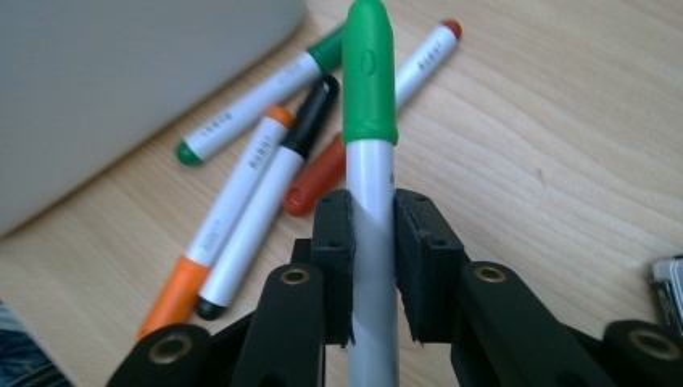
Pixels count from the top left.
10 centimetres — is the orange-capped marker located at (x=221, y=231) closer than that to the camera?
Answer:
Nope.
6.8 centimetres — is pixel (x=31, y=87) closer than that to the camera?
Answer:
Nope.
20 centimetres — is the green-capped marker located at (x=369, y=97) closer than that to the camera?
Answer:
Yep.
